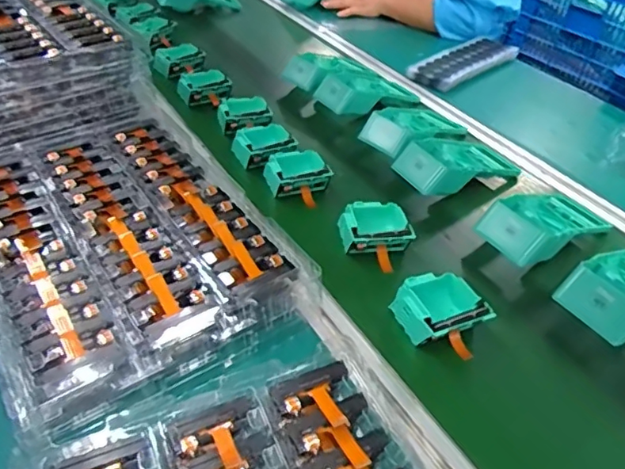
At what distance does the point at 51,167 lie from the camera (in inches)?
23.73

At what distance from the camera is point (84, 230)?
1.755ft

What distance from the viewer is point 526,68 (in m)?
1.11

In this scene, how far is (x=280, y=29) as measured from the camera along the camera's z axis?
1365 millimetres

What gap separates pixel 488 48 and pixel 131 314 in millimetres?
974

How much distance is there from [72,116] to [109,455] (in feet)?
1.46

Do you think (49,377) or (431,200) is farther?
(431,200)

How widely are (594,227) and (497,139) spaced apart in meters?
0.27

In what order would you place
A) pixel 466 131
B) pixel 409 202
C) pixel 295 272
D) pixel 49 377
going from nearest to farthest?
1. pixel 49 377
2. pixel 295 272
3. pixel 409 202
4. pixel 466 131

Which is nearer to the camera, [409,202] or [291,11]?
[409,202]

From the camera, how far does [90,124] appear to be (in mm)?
680

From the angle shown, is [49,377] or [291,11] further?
[291,11]

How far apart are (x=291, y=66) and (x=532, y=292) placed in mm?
563

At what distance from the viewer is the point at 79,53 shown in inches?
25.79

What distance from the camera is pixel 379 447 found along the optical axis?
39.4cm

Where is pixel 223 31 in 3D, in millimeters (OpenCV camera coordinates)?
(-221, -507, 1314)

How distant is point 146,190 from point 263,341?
22.3cm

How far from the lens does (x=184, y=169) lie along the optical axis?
61.8 centimetres

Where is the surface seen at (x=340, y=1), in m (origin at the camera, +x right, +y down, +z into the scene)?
(0.066, -0.559, 1.264)

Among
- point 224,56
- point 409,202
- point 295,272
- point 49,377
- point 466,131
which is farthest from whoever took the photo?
point 224,56

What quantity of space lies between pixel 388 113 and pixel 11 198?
534 mm

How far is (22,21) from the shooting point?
2.366 feet

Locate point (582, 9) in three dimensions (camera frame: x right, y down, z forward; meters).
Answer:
(0.867, -0.722, 1.707)
